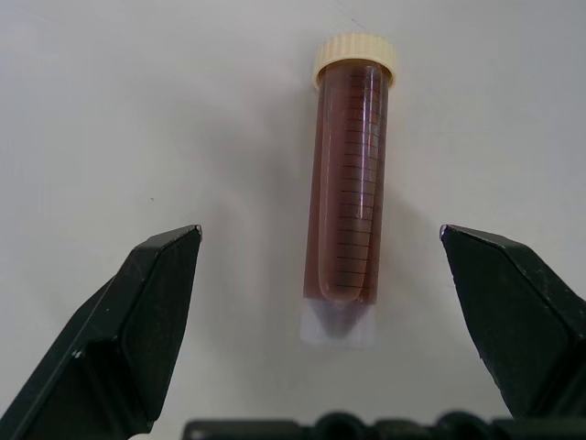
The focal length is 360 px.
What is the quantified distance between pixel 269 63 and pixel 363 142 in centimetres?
6.4

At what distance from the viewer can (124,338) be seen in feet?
0.197

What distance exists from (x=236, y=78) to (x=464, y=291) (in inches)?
5.04

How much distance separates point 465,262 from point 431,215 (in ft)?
0.167

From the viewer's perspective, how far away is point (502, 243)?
79 mm

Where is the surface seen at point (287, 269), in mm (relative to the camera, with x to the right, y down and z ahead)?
(-2, 19, 142)

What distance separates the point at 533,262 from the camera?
72mm

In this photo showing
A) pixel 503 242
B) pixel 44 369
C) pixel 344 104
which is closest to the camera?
pixel 44 369

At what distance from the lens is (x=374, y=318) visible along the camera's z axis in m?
0.132

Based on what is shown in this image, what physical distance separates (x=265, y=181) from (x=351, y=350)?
0.074 m

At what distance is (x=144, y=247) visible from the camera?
0.252ft

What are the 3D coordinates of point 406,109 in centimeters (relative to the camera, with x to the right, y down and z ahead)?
(4.7, -4.7, 15.0)

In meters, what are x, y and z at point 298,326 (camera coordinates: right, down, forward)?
(0.002, 0.040, 0.137)

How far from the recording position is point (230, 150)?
15.5 centimetres

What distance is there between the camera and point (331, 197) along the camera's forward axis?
0.129 meters

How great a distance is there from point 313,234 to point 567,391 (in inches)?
3.41

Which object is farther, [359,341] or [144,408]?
[359,341]

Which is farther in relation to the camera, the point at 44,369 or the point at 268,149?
the point at 268,149

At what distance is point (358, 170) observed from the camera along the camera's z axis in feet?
0.418

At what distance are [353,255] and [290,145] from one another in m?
0.056

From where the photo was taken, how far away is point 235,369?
135 millimetres

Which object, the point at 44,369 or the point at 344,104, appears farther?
the point at 344,104

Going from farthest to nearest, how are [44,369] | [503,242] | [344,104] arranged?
1. [344,104]
2. [503,242]
3. [44,369]
